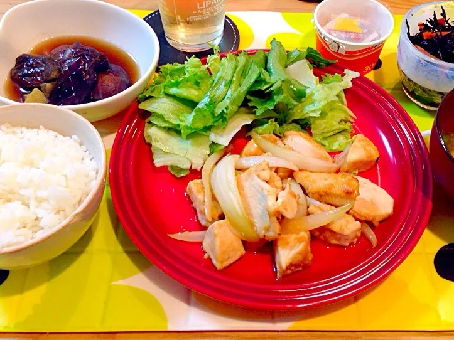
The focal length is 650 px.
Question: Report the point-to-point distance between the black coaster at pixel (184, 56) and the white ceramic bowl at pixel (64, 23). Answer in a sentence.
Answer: The black coaster at pixel (184, 56) and the white ceramic bowl at pixel (64, 23) are 10.5 cm apart.

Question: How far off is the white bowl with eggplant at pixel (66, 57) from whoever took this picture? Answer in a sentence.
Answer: From the viewpoint of this photo, the white bowl with eggplant at pixel (66, 57) is 51.3 cm away.

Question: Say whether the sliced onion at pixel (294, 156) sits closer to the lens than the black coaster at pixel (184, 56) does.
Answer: yes

